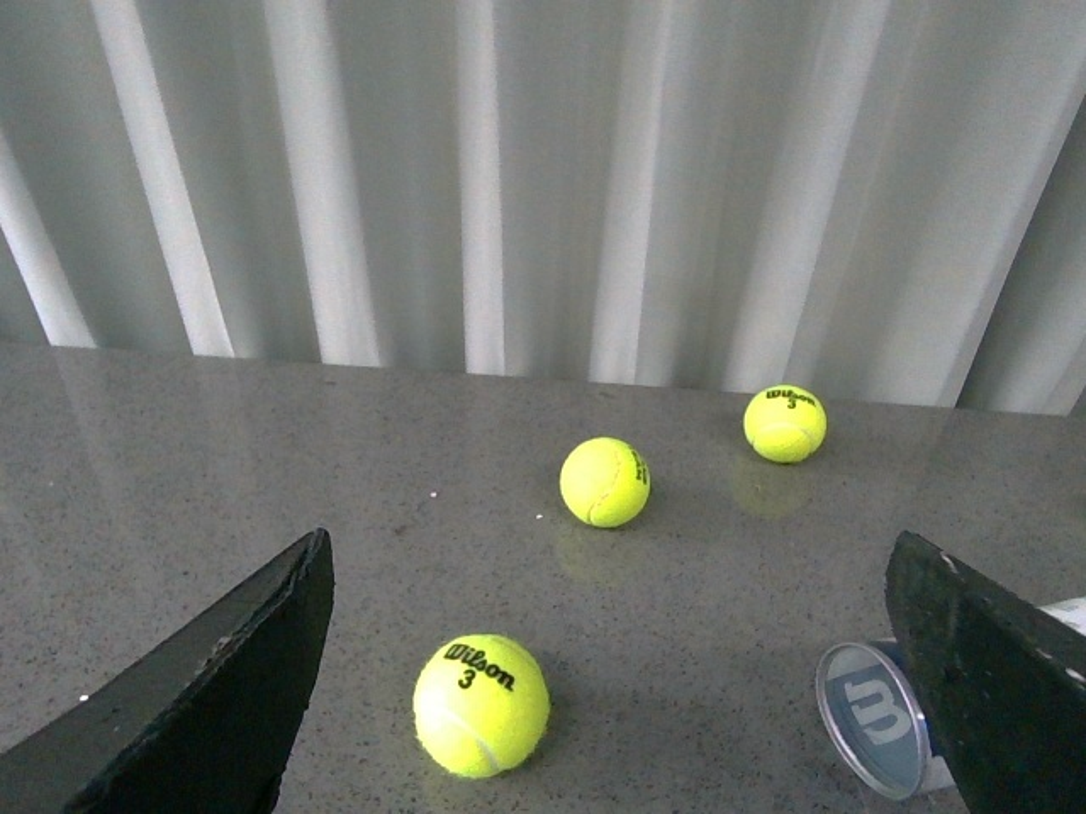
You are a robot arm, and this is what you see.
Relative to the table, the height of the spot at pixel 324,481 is 0 mm.
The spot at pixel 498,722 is 49 mm above the table.
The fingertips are 265 mm off the table.
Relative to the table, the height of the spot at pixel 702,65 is 306 mm.
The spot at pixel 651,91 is 285 mm above the table.
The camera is 335 mm above the table.
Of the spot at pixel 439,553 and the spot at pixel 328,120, the spot at pixel 439,553 is lower.
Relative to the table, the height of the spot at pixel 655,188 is 207 mm.
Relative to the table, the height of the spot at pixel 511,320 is 68 mm.
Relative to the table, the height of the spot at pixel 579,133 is 246 mm.
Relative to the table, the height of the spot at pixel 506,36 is 319 mm.
